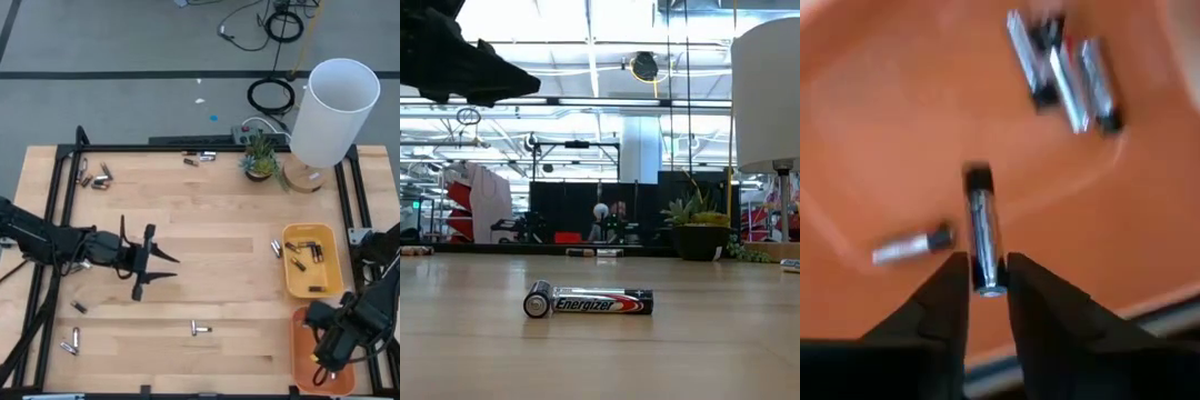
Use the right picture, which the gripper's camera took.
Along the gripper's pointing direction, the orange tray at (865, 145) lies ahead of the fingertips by 8.9 cm.
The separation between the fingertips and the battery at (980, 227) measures 1.1 cm.
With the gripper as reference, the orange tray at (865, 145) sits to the left.
